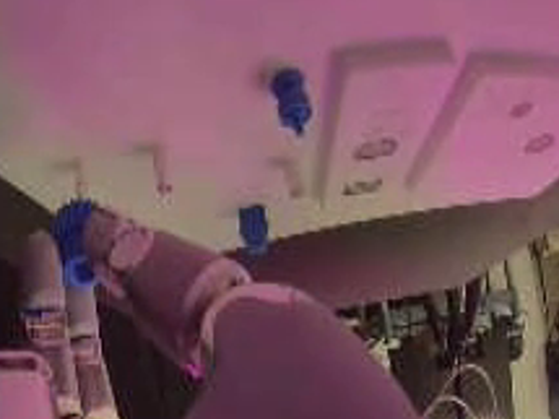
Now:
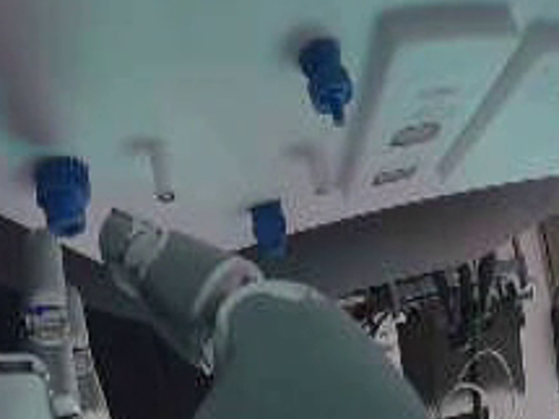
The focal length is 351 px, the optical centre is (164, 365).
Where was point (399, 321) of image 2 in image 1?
[391, 347]
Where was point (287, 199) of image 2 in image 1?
[268, 204]
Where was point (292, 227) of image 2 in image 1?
[274, 233]
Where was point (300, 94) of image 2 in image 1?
[271, 113]
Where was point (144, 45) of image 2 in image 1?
[148, 68]
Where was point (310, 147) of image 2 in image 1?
[285, 158]
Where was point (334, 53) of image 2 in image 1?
[298, 80]
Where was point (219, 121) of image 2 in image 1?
[206, 131]
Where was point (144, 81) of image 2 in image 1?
[147, 96]
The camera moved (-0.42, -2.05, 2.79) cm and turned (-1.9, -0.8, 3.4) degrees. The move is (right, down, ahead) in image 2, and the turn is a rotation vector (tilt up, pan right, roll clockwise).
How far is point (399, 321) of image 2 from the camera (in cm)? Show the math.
Match in image 1: (391, 347)
Lens distortion: too large to triangulate
Estimated depth: about 124.3 cm
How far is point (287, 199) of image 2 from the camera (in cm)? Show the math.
Match in image 1: (268, 204)
Lens distortion: too large to triangulate
Estimated depth: about 19.2 cm
